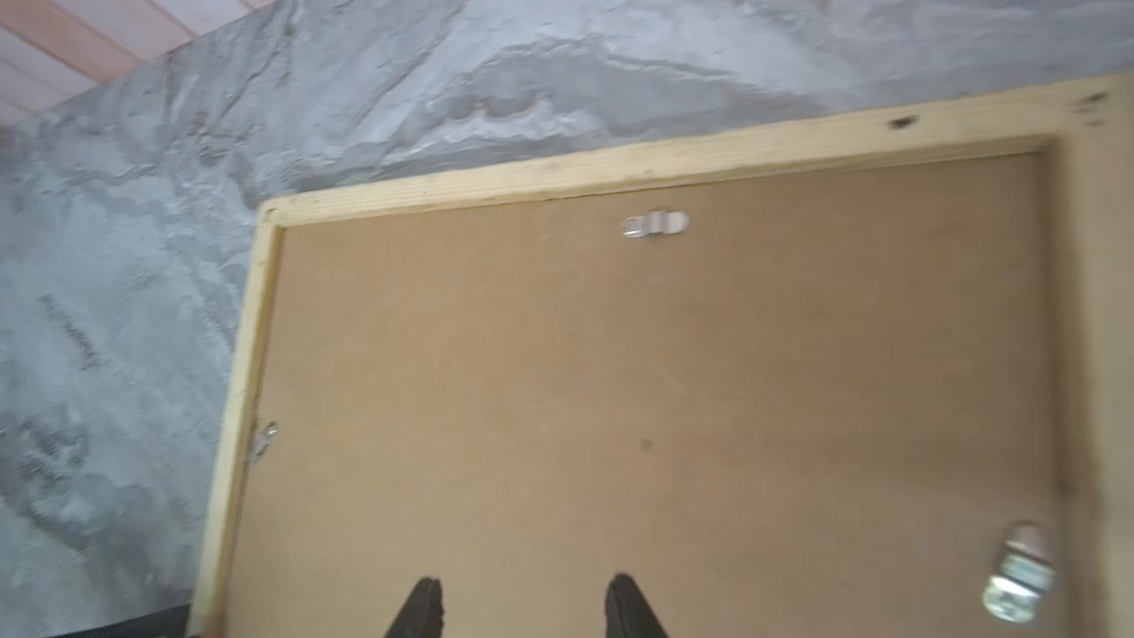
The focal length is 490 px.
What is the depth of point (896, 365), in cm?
14.9
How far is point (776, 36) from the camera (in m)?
0.188
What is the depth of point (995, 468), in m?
0.136
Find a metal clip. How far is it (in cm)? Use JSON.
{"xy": [1021, 581], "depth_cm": 13.0}
